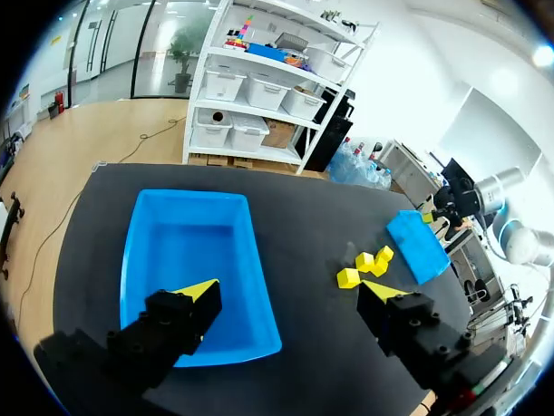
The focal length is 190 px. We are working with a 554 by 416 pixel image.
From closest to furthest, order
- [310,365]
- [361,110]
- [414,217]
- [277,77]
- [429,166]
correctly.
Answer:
[310,365], [414,217], [277,77], [361,110], [429,166]

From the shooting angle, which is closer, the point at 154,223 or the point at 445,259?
the point at 154,223

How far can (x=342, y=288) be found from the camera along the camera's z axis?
1.061ft

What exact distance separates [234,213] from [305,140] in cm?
182.1

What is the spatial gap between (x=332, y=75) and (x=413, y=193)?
2.38m

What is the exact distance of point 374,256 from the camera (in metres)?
0.42

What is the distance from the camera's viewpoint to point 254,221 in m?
0.36

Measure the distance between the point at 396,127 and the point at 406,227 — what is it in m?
2.71

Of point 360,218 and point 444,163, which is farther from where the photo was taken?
point 444,163

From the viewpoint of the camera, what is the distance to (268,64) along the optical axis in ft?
3.47

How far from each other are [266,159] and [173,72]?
202.3 cm

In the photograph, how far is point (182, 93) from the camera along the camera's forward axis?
2.21 meters

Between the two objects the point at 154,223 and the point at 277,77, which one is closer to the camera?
the point at 154,223

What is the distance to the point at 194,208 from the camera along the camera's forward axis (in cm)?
28.0

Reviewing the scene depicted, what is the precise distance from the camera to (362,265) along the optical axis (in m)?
0.35

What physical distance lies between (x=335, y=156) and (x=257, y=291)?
1.99 metres

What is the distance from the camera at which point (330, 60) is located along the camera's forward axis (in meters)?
1.09

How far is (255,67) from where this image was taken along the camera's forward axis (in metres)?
1.36

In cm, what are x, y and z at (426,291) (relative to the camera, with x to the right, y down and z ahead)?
(43.6, 24.4, 39.2)

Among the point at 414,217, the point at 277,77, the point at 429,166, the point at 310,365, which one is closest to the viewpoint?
the point at 310,365

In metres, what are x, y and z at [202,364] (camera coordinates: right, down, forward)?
(-0.074, 0.147, 0.125)

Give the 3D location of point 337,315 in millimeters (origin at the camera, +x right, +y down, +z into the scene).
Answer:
(103, 187, 280)

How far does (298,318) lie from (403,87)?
2935 millimetres
